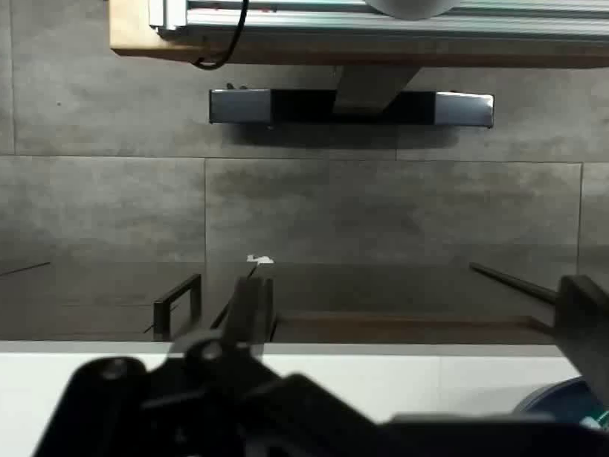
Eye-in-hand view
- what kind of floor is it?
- it's a floor of large grey tiles with a mottled look.
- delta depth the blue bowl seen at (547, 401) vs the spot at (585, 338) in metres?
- About 0.27m.
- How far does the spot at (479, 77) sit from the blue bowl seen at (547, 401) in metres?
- 1.02m
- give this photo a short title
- gripper over a tiled floor
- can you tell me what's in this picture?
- it's a view looking down past a blurry black gripper at a grey tiled floor, with a white surface along the bottom and a wooden edge with metal rails at the top.
